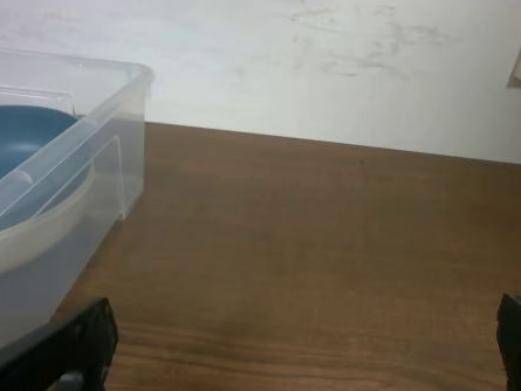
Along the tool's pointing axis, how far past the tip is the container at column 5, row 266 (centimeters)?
roughly 9.3 cm
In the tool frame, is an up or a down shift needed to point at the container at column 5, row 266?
down
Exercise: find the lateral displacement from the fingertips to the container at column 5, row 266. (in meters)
left: 0.159 m
